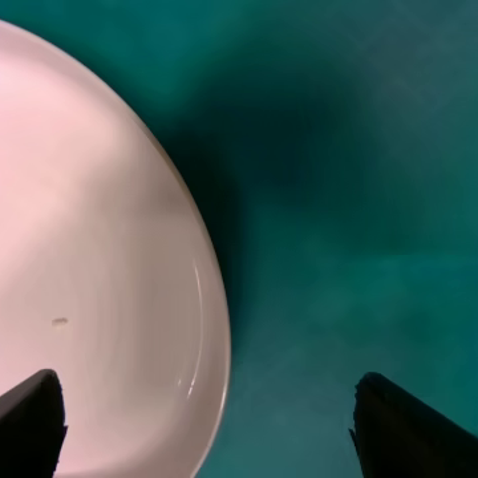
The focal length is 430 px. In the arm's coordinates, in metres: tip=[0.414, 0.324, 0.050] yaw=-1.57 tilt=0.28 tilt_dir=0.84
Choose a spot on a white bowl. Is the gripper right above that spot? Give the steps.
White bowl: at (0, 252)
Where the gripper would land: (239, 307)
Error right in the image ≈ -0.087 m
Error up in the image ≈ 0.013 m
Image right, in the arm's axes = (cos(yaw), sin(yaw)) = (cos(-1.57), sin(-1.57)) = (0.001, -1.000)
Image up, in the arm's axes = (-sin(yaw), cos(yaw)) = (1.000, 0.001)
Move = error right × image right + error up × image up = -0.087 × (0.001, -1.000) + 0.013 × (1.000, 0.001) = (0.013, 0.087) m
Goal = tip + move = (0.414, 0.324) + (0.013, 0.087) = (0.427, 0.411) m
Length of the move = √(0.013² + 0.087²) = 0.088 m
Lined up (within 0.02 m)? 0.088 ≥ 0.02, so no
